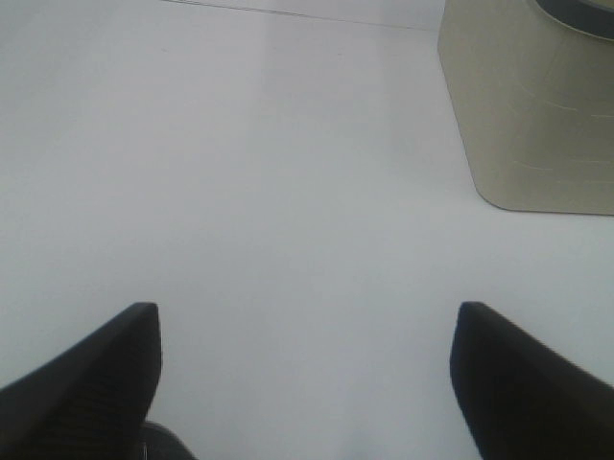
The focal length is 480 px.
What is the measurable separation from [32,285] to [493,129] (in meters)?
0.406

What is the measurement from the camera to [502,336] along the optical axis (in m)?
0.098

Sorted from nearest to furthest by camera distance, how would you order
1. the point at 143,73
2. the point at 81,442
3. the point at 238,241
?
1. the point at 81,442
2. the point at 238,241
3. the point at 143,73

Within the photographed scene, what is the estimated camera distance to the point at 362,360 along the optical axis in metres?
0.360

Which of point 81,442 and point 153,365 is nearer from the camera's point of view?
point 81,442

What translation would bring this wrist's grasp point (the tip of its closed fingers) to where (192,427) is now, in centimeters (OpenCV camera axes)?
(-7.8, 11.4, 20.7)

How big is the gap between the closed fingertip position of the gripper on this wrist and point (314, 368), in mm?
250

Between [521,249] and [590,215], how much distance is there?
86mm

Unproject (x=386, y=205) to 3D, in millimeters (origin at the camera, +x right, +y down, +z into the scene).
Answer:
(76, -8, 459)

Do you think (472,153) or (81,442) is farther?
(472,153)

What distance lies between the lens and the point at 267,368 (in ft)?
1.162

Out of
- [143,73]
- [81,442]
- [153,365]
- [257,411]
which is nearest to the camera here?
[81,442]

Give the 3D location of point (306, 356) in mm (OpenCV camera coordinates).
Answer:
(-1, 107, 361)

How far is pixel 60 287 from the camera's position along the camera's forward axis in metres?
0.387

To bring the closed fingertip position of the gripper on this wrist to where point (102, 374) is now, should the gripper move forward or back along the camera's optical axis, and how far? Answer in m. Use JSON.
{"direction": "back", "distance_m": 0.032}

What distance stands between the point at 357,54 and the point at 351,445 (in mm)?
470

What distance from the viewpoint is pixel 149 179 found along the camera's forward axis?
1.528ft

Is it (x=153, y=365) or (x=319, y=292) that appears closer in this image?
(x=153, y=365)

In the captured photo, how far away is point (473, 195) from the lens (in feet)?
1.541

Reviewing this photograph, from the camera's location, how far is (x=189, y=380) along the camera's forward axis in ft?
1.133

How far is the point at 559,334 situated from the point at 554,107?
6.87 inches

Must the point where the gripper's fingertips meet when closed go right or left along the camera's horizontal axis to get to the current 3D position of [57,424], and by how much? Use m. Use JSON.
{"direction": "left", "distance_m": 0.038}

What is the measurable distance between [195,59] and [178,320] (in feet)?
1.171

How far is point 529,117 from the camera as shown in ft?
1.214

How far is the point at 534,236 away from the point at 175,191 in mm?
335

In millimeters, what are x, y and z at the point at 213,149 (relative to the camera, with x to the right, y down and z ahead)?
(-97, -66, 496)

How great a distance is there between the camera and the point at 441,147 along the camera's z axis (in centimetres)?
51.4
